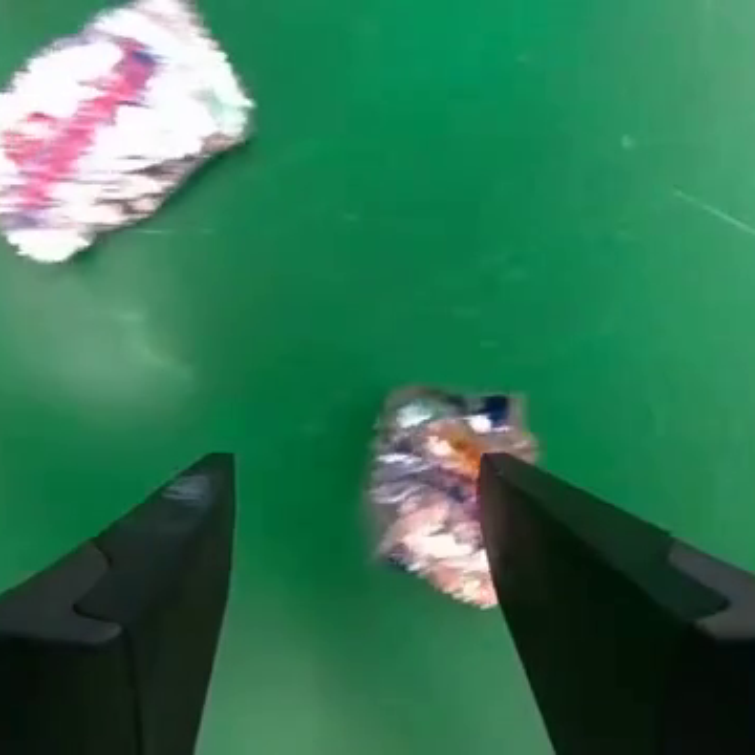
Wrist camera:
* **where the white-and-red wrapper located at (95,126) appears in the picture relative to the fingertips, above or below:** above
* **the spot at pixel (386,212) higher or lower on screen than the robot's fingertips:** higher
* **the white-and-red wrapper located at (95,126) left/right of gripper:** left
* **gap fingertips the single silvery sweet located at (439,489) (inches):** 0.8
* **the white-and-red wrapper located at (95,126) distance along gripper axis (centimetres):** 3.5
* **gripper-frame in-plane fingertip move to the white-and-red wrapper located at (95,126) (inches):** left 1.9; up 2.2
